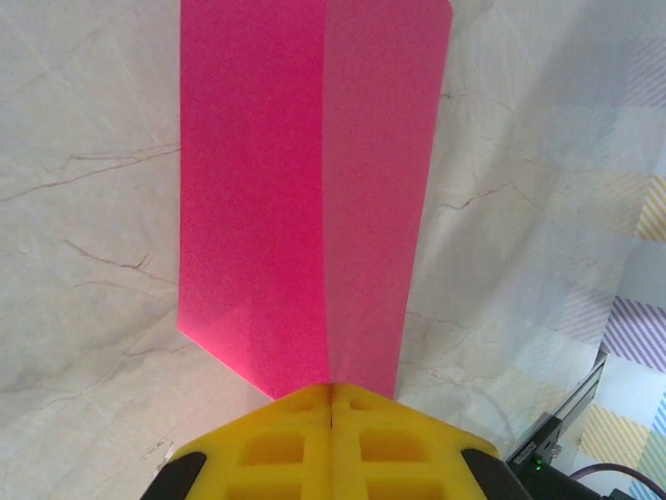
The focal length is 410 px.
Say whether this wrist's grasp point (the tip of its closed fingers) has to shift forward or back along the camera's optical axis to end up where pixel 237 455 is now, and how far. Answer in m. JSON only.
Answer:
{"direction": "back", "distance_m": 0.029}

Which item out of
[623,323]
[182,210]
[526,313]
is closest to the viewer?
[182,210]

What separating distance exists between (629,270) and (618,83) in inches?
15.11

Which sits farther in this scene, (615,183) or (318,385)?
(615,183)

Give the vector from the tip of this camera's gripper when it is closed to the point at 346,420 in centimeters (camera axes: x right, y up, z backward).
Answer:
(0.3, 0.5, 2.0)

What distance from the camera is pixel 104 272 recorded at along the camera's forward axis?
90mm

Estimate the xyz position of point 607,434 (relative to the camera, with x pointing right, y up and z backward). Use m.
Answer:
(0.433, -0.284, -0.625)

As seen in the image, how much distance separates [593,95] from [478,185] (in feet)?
0.501

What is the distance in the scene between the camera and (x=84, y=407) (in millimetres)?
95

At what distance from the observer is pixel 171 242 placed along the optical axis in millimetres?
99

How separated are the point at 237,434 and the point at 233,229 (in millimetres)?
51

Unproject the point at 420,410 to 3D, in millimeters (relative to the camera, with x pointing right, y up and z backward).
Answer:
(51, -86, -220)

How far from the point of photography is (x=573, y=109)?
256mm

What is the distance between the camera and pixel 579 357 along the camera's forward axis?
0.476 metres

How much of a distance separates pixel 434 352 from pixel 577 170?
7.31 inches

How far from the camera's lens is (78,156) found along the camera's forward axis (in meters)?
0.081

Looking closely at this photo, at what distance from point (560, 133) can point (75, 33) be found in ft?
0.862

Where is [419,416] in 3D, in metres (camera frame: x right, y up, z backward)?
(0.017, -0.030, -0.073)

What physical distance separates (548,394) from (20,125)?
48.1 centimetres

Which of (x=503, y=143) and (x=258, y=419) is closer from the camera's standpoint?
(x=258, y=419)

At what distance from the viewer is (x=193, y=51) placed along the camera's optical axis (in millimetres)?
89

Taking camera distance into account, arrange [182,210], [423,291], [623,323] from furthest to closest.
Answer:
1. [623,323]
2. [423,291]
3. [182,210]

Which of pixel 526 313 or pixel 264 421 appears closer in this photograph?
pixel 264 421

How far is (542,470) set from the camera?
38.4cm

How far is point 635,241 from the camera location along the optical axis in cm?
57.6

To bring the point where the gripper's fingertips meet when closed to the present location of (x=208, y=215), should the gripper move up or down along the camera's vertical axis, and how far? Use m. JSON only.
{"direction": "up", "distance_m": 0.044}

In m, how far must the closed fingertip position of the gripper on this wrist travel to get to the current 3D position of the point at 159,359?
0.046
